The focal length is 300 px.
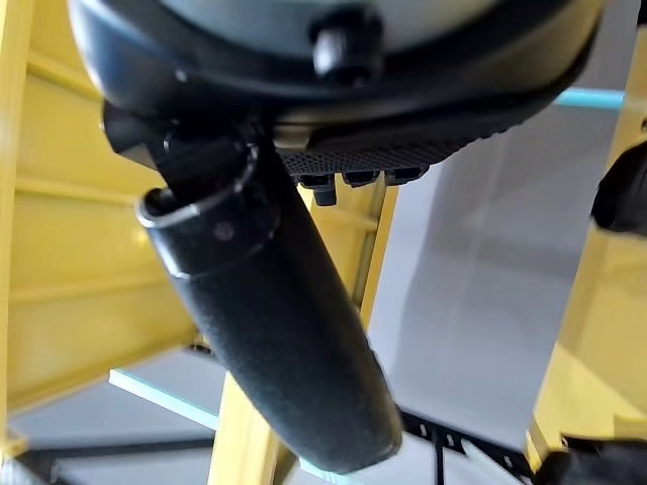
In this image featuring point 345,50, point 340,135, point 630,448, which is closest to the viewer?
point 345,50

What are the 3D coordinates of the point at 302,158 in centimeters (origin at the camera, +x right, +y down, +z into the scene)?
(-0.5, -2.3, 7.5)

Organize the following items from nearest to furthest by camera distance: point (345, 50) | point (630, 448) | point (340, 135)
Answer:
point (345, 50), point (340, 135), point (630, 448)

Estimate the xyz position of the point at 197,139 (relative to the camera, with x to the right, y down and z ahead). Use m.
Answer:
(-0.022, -0.020, 0.054)

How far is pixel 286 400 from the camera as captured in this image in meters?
0.070

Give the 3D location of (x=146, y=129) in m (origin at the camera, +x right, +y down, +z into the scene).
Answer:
(-0.032, -0.022, 0.054)

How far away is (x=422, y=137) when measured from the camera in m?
0.066

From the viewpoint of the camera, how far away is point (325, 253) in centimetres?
6.8

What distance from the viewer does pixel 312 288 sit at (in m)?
0.063

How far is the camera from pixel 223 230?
5.4cm

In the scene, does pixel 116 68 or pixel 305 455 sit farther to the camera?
pixel 305 455

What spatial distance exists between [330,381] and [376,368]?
0.050ft

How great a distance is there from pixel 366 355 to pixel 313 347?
1.7 centimetres

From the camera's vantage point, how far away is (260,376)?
0.067 meters

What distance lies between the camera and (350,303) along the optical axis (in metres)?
0.073

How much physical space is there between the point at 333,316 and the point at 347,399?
2.2 cm

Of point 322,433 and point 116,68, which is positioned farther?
point 322,433

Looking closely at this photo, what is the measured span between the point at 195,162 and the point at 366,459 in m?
0.083

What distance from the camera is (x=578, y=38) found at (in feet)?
0.161

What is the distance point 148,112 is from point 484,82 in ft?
0.193

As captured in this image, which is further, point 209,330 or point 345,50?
point 209,330

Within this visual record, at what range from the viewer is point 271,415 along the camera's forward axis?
7.3 cm
